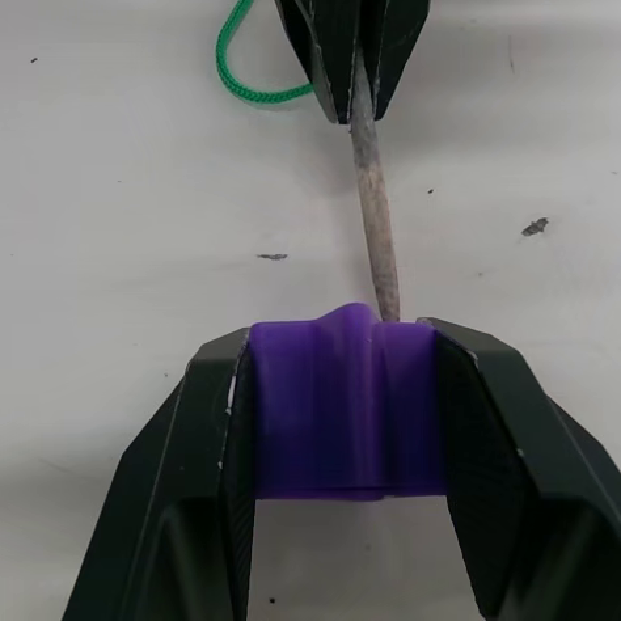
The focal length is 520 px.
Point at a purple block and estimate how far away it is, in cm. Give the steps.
Position in the image: (346, 425)
Edge pixels: (341, 308), (350, 498)
Apparent size = sqrt((350 - 341)^2 + (498 - 308)^2) = 190 px
Real size ≈ 3.0 cm
Depth = focal length * real size / apparent size = 520 * 3.0 / 190 = 8.2 cm
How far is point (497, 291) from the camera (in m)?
0.111
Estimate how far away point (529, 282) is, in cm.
11.3
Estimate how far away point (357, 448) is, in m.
0.077
